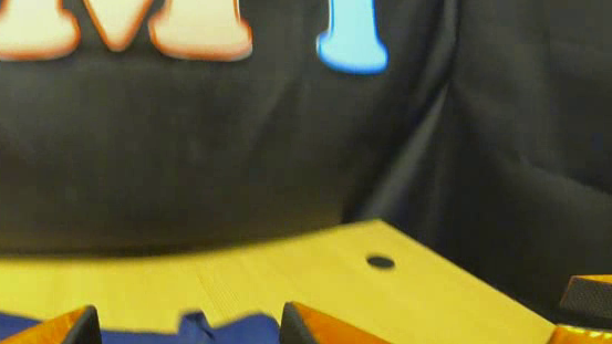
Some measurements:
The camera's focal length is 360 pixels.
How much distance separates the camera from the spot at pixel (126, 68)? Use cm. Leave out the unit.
34.5
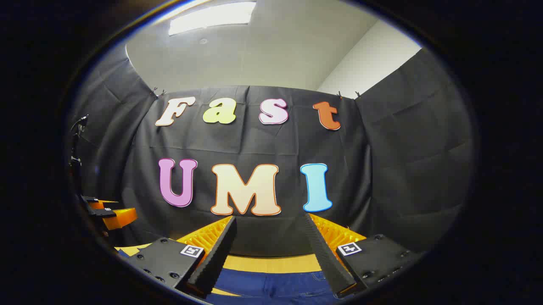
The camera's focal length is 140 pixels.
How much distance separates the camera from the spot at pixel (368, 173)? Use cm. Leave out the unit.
64.3
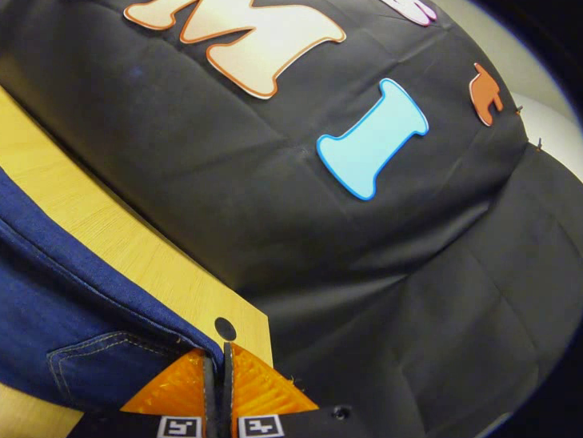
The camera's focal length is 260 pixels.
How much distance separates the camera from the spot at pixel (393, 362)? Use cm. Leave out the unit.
58.7
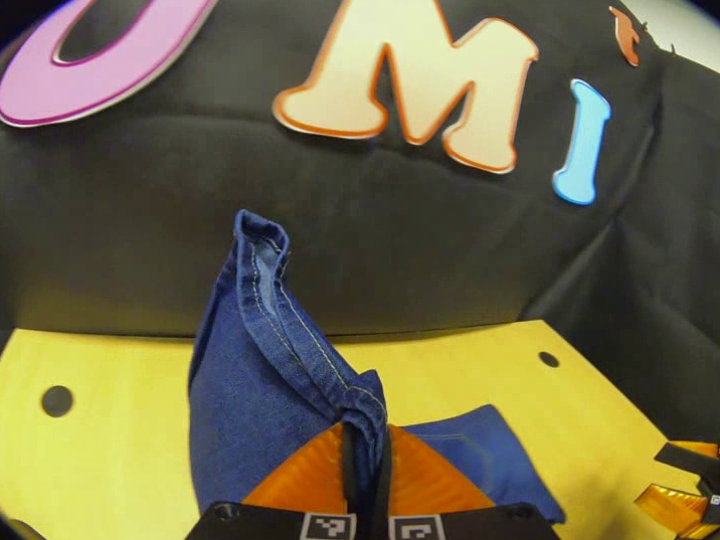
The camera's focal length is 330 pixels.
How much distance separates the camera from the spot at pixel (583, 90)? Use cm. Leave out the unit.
35.6
